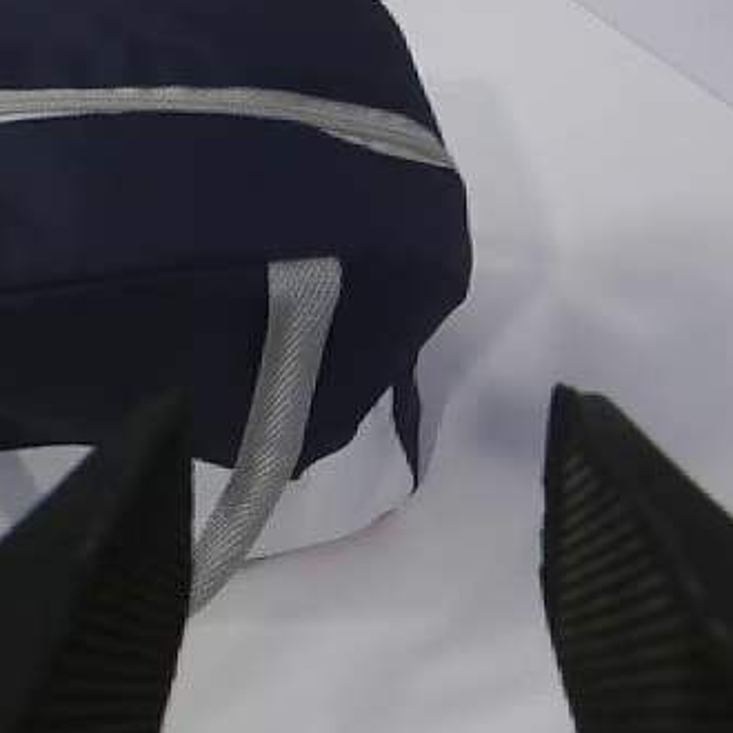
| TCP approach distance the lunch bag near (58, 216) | 16 centimeters. |
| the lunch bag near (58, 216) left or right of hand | Left. |
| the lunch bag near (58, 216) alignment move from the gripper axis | Left 7 centimeters, down 4 centimeters. |
